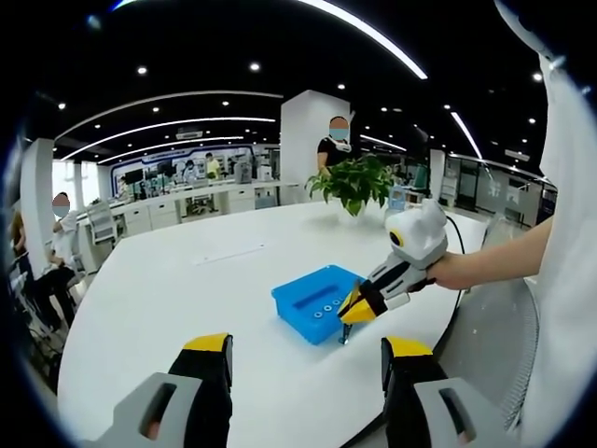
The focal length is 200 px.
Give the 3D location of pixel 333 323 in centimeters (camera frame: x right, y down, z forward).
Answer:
(3.8, 13.1, 29.5)

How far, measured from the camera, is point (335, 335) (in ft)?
1.013

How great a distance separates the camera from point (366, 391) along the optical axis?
0.203 m

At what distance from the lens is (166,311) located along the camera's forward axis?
0.323 m

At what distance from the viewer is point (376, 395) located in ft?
0.638

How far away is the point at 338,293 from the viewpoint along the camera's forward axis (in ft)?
1.374

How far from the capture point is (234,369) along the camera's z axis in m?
0.233

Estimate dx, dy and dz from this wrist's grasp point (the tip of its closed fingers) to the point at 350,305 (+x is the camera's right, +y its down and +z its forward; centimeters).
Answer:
(5.3, 3.1, 14.8)

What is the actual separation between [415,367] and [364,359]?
227 mm

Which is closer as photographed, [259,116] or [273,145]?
[259,116]

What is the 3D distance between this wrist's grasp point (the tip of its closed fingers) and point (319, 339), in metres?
0.197

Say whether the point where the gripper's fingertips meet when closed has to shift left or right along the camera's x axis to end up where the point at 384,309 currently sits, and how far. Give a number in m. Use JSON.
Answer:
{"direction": "right", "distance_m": 0.095}

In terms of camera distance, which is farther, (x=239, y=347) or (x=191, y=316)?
(x=191, y=316)

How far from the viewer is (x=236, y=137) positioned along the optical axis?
4.905m

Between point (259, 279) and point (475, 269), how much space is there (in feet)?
1.481

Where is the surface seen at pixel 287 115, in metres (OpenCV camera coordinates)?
(-0.410, -2.335, 3.084)

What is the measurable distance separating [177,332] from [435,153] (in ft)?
20.900

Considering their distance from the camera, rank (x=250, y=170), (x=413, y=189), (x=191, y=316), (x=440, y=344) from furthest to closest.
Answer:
1. (x=250, y=170)
2. (x=413, y=189)
3. (x=191, y=316)
4. (x=440, y=344)

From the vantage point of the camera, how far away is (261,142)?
5209mm

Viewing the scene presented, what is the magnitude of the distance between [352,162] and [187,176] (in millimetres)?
5245

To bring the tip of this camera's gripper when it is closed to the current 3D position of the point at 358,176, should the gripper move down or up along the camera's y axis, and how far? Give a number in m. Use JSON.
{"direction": "up", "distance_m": 0.322}

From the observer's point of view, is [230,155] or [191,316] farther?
[230,155]

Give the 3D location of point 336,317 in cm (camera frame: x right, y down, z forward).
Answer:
(4.2, 12.1, 29.4)

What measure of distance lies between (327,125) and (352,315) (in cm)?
328.9

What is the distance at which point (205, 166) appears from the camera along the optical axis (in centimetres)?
461.6

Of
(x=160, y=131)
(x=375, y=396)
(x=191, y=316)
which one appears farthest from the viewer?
(x=160, y=131)

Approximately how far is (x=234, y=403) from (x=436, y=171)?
20.564 feet
